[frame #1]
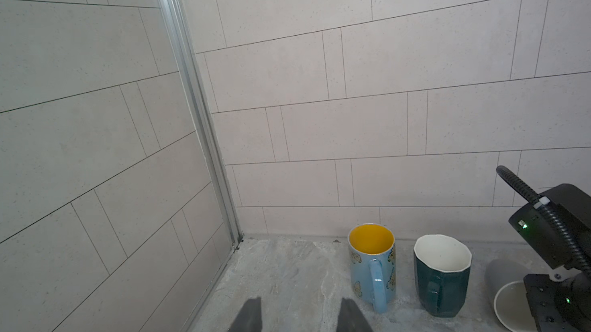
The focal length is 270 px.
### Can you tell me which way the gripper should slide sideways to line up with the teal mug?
Right.

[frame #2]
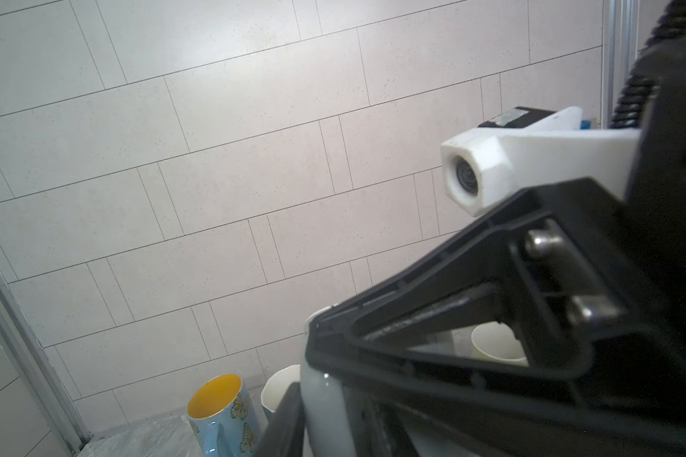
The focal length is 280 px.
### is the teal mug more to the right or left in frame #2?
Left.

